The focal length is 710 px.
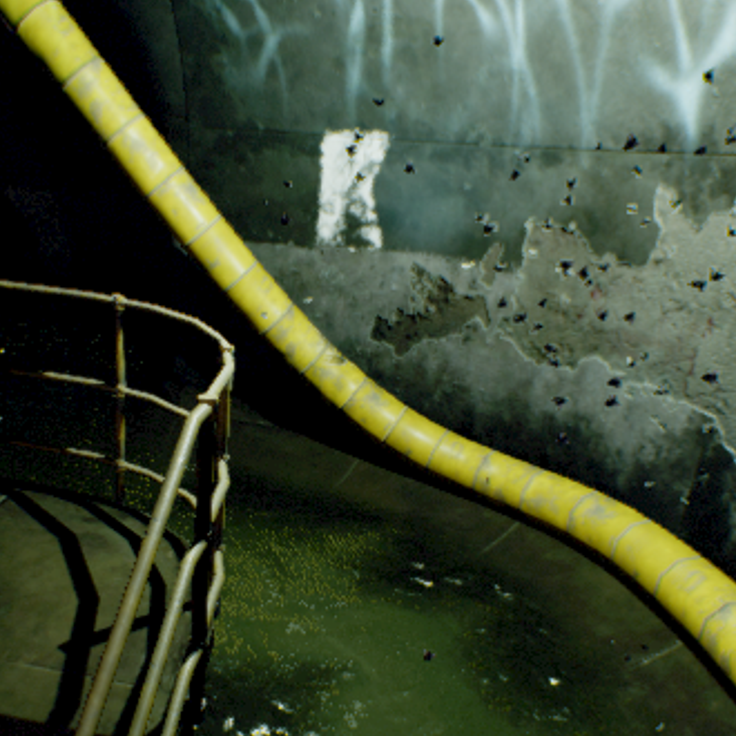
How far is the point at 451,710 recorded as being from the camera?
4.18 meters

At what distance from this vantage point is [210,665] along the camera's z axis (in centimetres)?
424

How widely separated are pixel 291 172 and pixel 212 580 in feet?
14.9

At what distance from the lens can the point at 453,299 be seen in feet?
21.2

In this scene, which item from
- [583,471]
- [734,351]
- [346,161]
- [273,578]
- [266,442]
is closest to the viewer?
[734,351]

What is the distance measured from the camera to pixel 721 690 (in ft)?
13.6

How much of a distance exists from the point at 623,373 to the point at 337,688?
3.08 meters

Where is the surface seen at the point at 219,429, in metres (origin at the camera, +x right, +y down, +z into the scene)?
(-0.67, 0.28, 3.08)

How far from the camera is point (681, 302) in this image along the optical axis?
5134 mm

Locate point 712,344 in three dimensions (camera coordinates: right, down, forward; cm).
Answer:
(217, -12, 491)

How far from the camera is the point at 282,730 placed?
3809 mm

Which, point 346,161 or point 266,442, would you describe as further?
point 266,442

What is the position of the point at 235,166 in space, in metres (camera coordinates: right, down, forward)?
(-1.27, -1.83, 6.74)

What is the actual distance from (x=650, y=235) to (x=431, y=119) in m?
1.98

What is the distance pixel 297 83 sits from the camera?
6.30 metres

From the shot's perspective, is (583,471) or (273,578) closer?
(273,578)

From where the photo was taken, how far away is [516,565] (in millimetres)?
5522

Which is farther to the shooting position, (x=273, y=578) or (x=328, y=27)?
(x=328, y=27)

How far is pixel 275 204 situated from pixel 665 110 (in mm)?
3292

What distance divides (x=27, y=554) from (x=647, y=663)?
373 centimetres

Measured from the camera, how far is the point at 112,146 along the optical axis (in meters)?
5.60

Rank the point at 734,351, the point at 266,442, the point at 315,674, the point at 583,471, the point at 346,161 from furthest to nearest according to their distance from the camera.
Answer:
the point at 266,442
the point at 346,161
the point at 583,471
the point at 734,351
the point at 315,674

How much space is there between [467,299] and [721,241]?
2.06 metres
